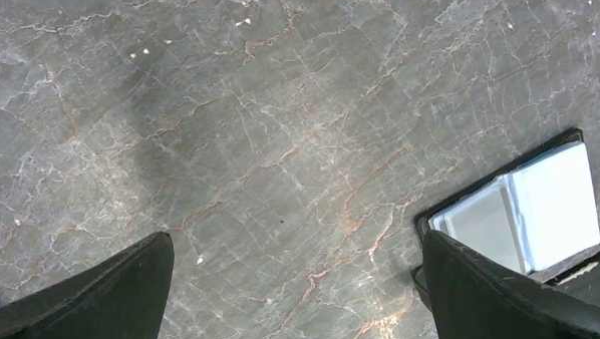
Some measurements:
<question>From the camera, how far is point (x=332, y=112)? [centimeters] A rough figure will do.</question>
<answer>28</answer>
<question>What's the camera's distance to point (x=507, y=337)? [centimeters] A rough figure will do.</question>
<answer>9</answer>
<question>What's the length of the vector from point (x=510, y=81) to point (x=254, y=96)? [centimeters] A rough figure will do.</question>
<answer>19</answer>
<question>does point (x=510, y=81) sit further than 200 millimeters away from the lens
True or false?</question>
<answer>true</answer>
